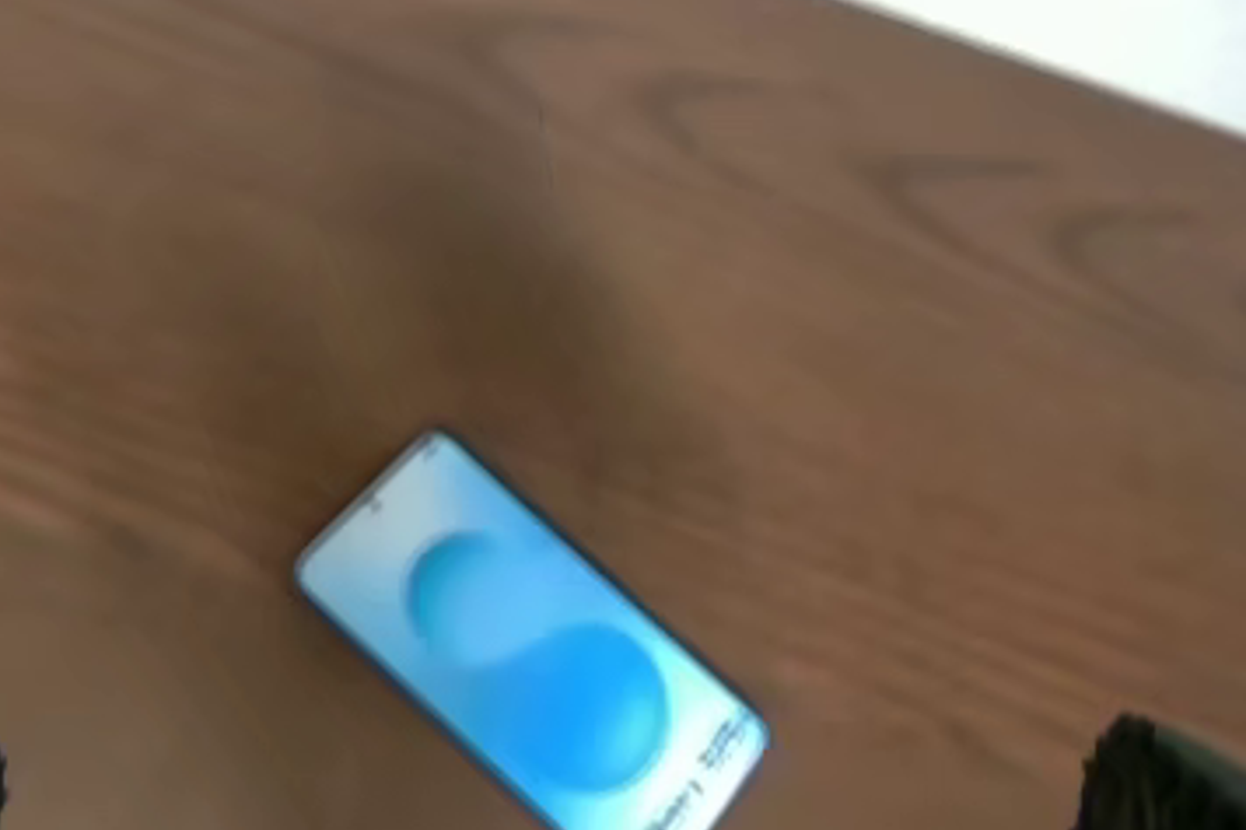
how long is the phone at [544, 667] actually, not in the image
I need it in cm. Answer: Taking its longest dimension, the phone at [544, 667] measures about 15.8cm.
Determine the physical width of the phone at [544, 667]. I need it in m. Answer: The estimated width of the phone at [544, 667] is 0.074m.
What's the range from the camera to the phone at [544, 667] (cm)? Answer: In camera coordinates, the phone at [544, 667] has a depth of 37.7cm.
